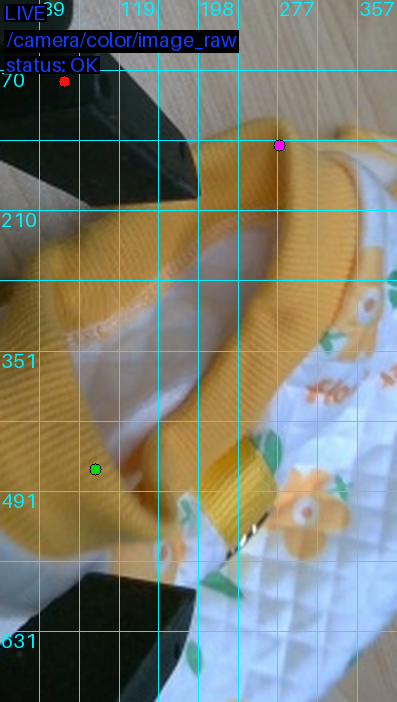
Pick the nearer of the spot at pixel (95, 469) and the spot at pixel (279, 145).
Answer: The spot at pixel (95, 469).
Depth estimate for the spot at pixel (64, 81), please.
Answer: Approx. 0.062 metres.
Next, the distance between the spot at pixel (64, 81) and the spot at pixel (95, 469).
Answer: Approx. 0.057 metres.
